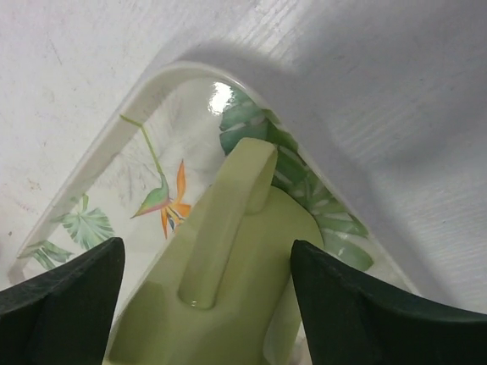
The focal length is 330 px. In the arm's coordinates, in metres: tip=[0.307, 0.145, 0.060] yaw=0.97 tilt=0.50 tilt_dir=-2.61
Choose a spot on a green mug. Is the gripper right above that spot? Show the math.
Green mug: at (203, 334)
Where the gripper would land: (207, 244)
Offset right in the picture ≈ 0.020 m
Offset up in the picture ≈ 0.001 m
Picture right, in the arm's axes = (cos(yaw), sin(yaw)) = (cos(0.97), sin(0.97)) = (0.565, 0.825)
Picture up, in the arm's axes = (-sin(yaw), cos(yaw)) = (-0.825, 0.565)
Move = offset right · picture right + offset up · picture up = 0.020 · (0.565, 0.825) + 0.001 · (-0.825, 0.565) = (0.010, 0.017) m
Goal = tip + move = (0.307, 0.145) + (0.010, 0.017) = (0.317, 0.162) m
Distance to move = √(0.010² + 0.017²) = 0.01972 m
Lined up (within 0.02 m)? 0.01972 < 0.02, so yes
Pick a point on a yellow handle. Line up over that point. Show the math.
Yellow handle: at (241, 188)
Where the gripper would land: (207, 244)
Offset right in the picture ≈ 0.012 m
Offset up in the picture ≈ 0.030 m
Picture right, in the arm's axes = (cos(yaw), sin(yaw)) = (cos(0.97), sin(0.97)) = (0.565, 0.825)
Picture up, in the arm's axes = (-sin(yaw), cos(yaw)) = (-0.825, 0.565)
Move = offset right · picture right + offset up · picture up = 0.012 · (0.565, 0.825) + 0.030 · (-0.825, 0.565) = (-0.018, 0.027) m
Goal = tip + move = (0.307, 0.145) + (-0.018, 0.027) = (0.289, 0.172) m
Distance to move = √((-0.018)² + 0.027²) = 0.032 m
Lined up to begin with (within 0.02 m)? 0.032 ≥ 0.02, so no
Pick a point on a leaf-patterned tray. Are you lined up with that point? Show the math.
Leaf-patterned tray: at (154, 158)
Where the gripper would land: (207, 244)
Offset right in the picture ≈ -0.063 m
Offset up in the picture ≈ 0.000 m
Picture right, in the arm's axes = (cos(yaw), sin(yaw)) = (cos(0.97), sin(0.97)) = (0.565, 0.825)
Picture up, in the arm's axes = (-sin(yaw), cos(yaw)) = (-0.825, 0.565)
Move = offset right · picture right + offset up · picture up = -0.063 · (0.565, 0.825) + 0.000 · (-0.825, 0.565) = (-0.036, -0.052) m
Goal = tip + move = (0.307, 0.145) + (-0.036, -0.052) = (0.271, 0.093) m
Distance to move = √((-0.036)² + (-0.052)²) = 0.063 m
Lined up (within 0.02 m)? 0.063 ≥ 0.02, so no
